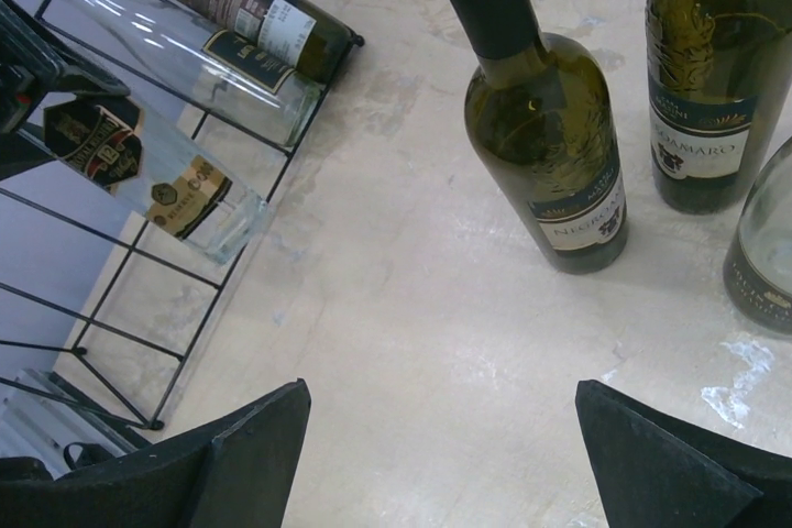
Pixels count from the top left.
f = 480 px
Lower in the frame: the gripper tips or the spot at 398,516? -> the spot at 398,516
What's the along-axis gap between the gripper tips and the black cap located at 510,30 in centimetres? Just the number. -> 11.4
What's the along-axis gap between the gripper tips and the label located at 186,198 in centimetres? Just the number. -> 24.8
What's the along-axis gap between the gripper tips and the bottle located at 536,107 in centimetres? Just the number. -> 12.3
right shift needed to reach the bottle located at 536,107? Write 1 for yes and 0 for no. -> 1
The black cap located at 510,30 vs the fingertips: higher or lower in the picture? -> higher
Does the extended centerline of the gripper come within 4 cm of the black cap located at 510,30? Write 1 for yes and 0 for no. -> 0
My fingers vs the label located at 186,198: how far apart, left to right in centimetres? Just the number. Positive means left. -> +21.2
